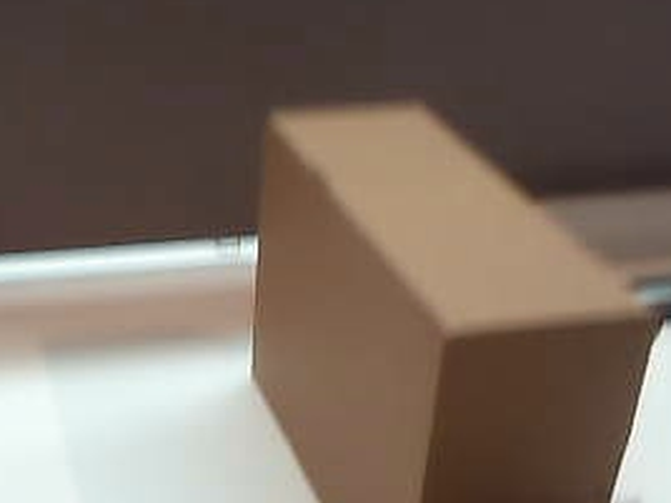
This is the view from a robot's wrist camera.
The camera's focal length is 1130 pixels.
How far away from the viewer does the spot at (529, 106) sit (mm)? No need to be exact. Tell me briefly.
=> It's about 854 mm away.
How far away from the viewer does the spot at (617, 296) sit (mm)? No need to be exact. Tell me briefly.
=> It's about 467 mm away.
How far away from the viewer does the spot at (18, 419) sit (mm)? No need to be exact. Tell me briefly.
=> It's about 632 mm away.
